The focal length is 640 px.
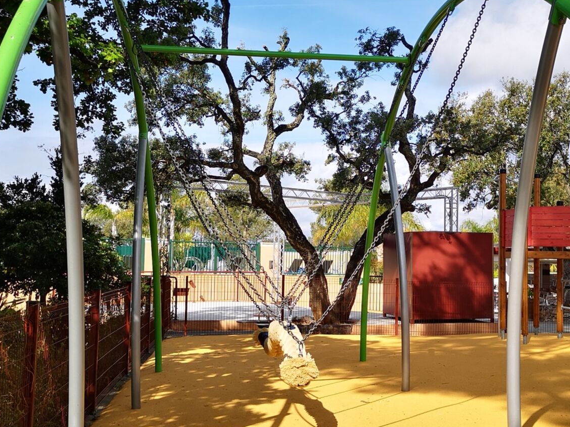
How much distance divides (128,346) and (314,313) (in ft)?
21.5

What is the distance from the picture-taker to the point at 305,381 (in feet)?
15.6

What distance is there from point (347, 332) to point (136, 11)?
799cm

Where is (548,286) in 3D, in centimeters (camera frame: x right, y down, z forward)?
(768, 214, 1815)

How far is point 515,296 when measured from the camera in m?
4.55

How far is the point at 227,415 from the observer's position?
6.29 m

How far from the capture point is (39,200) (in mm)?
10347

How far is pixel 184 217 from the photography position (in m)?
37.1

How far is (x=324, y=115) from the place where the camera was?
1452cm

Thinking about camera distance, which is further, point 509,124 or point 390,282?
point 509,124

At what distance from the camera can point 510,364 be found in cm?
447

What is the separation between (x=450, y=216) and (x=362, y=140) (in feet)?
15.5

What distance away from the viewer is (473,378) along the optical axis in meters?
8.17

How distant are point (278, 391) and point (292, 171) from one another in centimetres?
956

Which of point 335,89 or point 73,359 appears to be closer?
point 73,359

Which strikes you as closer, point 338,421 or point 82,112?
point 338,421

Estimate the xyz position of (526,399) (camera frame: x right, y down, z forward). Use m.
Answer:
(2.65, 2.04, 6.81)

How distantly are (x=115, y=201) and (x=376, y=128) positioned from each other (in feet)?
20.7

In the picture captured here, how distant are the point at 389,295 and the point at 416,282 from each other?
4.91 ft

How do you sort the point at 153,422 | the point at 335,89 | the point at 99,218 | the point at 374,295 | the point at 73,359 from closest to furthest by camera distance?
the point at 73,359, the point at 153,422, the point at 335,89, the point at 374,295, the point at 99,218

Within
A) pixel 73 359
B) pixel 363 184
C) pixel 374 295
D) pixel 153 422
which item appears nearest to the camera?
pixel 73 359

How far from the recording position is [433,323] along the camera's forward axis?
1461 cm

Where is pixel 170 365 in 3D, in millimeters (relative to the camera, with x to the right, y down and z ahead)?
(-1637, 2200, 9410)
